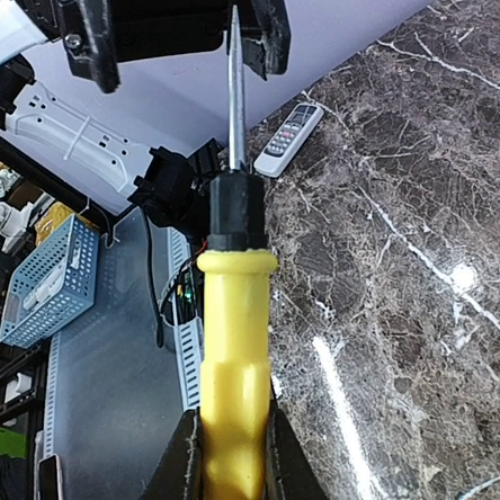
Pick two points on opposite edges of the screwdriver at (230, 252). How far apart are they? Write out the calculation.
Real size ~ 1.5 cm
Edges: (204, 252), (269, 252)
Size in pixels = 269 - 204 = 65 px
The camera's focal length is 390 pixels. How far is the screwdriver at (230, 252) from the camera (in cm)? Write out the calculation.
Distance from the camera = focal length * real size / size in pixels = 390 * 1.5 / 65 = 9.0 cm
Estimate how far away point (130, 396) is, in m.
0.510
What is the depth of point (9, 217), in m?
1.188
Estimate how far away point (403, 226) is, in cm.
38.4
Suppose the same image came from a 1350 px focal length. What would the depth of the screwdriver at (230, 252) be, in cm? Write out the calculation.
Distance from the camera = focal length * real size / size in pixels = 1350 * 1.5 / 65 = 31.2 cm
